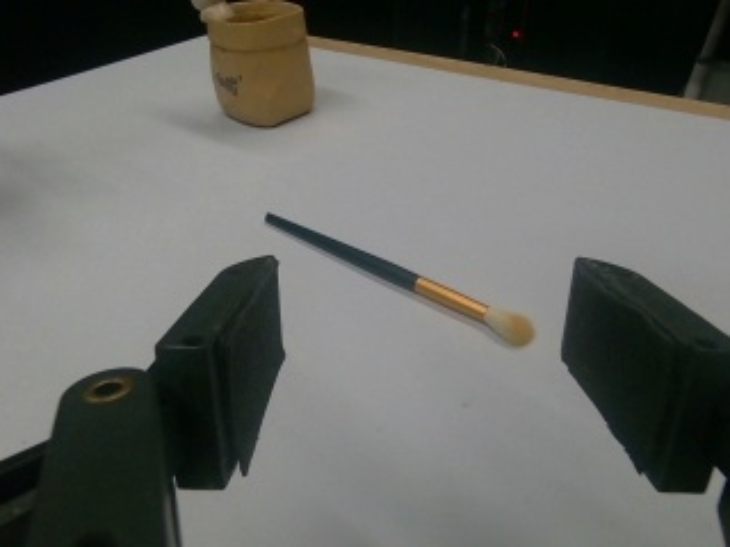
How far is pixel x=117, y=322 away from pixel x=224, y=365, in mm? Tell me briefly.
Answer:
Somewhere around 181 millimeters.
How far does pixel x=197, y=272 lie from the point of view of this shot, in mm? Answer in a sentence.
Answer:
The camera is 254 millimeters from pixel x=197, y=272.
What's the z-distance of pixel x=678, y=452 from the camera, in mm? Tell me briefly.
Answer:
72 millimeters.
